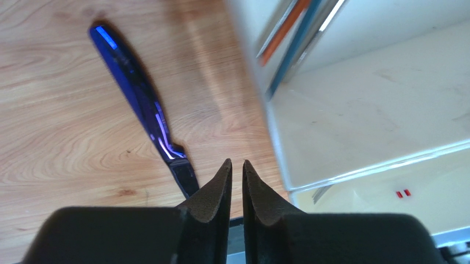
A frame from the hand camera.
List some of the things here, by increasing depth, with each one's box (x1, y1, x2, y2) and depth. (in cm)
1. orange pencil: [260, 0, 311, 66]; 11.7 cm
2. dark blue knife: [89, 24, 199, 198]; 12.5 cm

